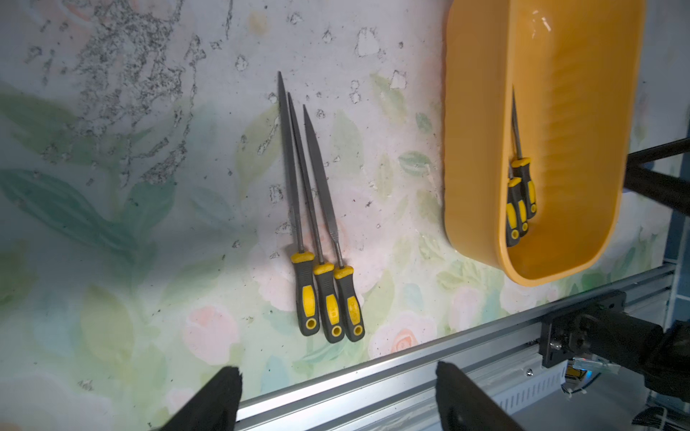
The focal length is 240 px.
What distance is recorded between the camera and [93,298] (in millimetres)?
135

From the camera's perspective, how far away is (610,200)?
230 millimetres

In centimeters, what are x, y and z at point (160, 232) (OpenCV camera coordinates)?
(-11.3, 1.0, 14.5)

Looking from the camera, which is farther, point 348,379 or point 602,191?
point 602,191

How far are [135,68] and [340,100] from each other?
0.401 ft

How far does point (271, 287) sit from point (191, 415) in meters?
0.114

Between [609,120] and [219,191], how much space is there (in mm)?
332

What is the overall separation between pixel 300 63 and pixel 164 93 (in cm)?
8.5

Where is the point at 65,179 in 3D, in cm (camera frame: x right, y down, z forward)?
(-14.9, -1.8, 12.6)

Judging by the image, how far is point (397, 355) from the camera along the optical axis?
0.756 ft

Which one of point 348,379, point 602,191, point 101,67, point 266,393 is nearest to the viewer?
point 101,67

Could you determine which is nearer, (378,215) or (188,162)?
(188,162)

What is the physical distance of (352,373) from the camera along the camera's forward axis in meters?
0.212

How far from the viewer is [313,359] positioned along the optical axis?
195 millimetres

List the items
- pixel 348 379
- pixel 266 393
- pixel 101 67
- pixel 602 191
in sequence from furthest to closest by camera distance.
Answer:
pixel 602 191
pixel 348 379
pixel 266 393
pixel 101 67

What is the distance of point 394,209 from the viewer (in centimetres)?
21.1

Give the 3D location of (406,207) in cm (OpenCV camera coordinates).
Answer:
(5.4, -0.5, 21.6)

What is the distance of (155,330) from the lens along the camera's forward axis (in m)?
0.148

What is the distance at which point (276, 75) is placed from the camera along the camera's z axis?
163 millimetres

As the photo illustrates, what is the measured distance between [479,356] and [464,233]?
0.169 metres

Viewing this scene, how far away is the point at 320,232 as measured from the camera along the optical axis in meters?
0.188
